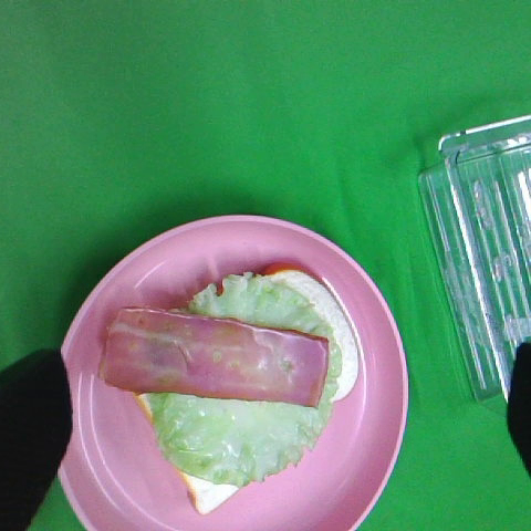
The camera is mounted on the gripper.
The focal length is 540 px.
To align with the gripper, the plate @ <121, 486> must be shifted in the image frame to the right.
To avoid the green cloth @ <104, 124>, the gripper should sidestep right.
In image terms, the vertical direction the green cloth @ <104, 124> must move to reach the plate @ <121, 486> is down.
